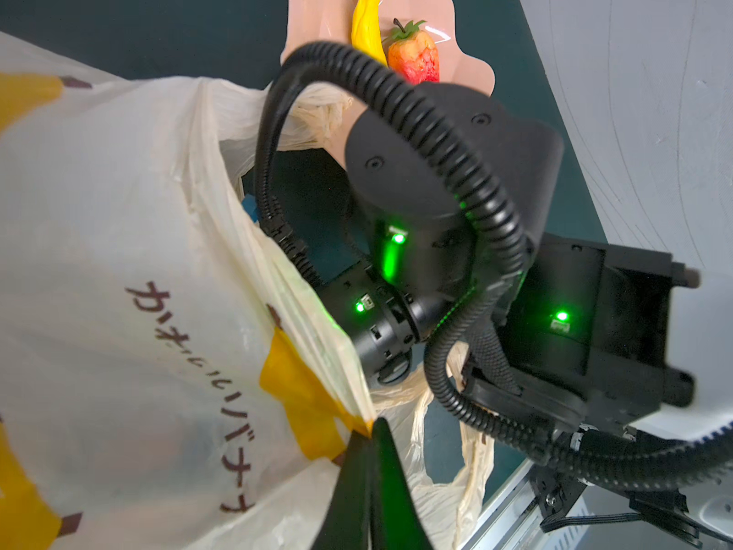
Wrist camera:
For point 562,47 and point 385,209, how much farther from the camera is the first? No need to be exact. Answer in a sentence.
Compared with point 385,209, point 562,47 is farther from the lens by 437 mm.
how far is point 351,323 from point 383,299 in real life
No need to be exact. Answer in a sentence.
A straight line from point 383,299 to point 351,323 would be 20 mm long.
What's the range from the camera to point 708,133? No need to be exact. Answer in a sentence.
Point 708,133 sits 432 mm from the camera.
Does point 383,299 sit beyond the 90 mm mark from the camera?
Yes
